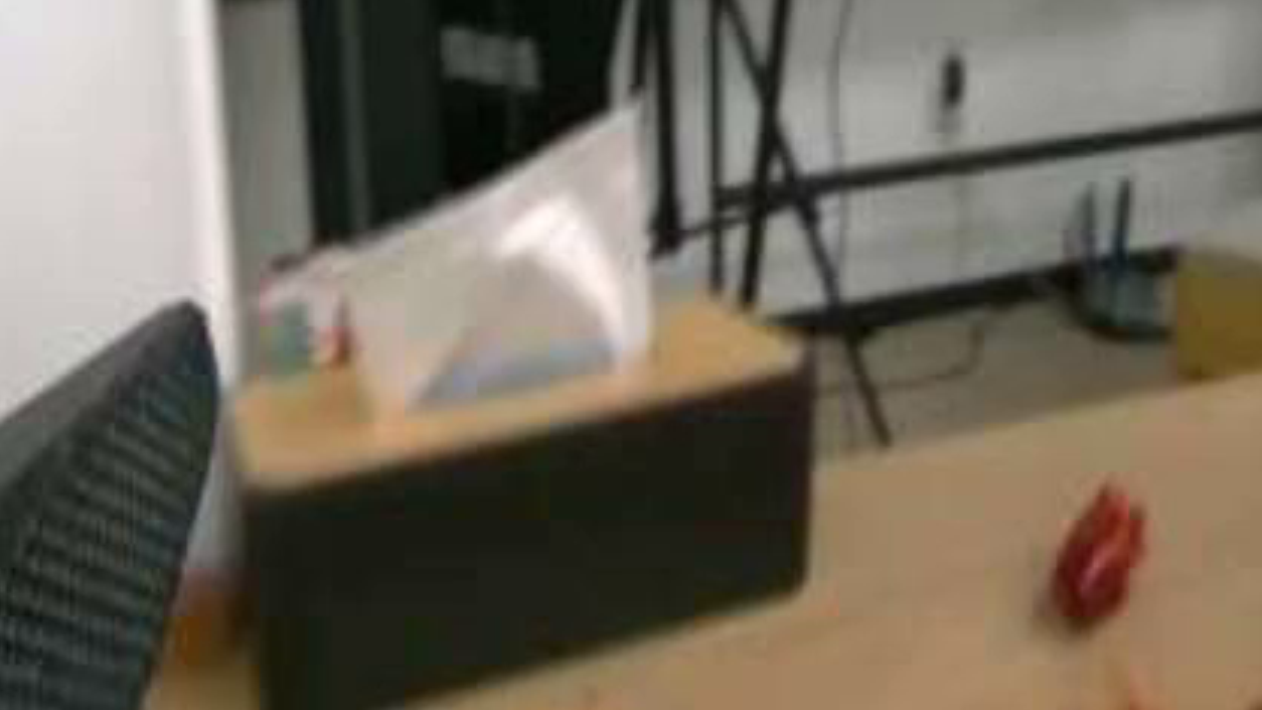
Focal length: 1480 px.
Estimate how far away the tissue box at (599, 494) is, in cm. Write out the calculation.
Real span ≈ 22.2 cm
Opposite edges: (247, 562), (810, 454)
Apparent span = √((810 − 247)² + (562 − 454)²) = 573 px
Distance = focal length × real span ÷ apparent span = 1480 × 22.2 ÷ 573 = 57.3 cm
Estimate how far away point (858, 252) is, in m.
3.00
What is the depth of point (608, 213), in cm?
59.2
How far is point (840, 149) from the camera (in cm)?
295.1
